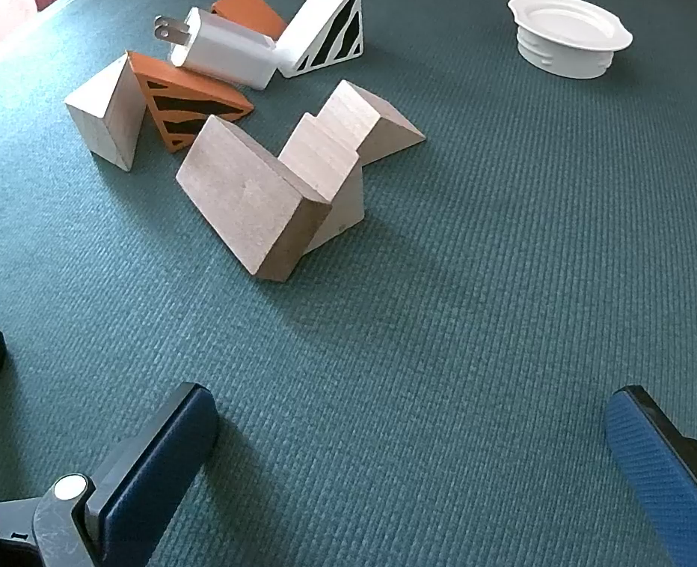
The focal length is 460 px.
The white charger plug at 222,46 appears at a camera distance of 7 inches.
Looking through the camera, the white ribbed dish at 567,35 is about 7 inches away.
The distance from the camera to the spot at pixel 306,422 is 5 inches.
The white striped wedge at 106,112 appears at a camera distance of 6 inches.
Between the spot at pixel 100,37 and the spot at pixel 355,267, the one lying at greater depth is the spot at pixel 100,37.
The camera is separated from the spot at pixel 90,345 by 5 inches.
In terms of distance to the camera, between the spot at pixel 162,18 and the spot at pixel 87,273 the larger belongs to the spot at pixel 162,18.
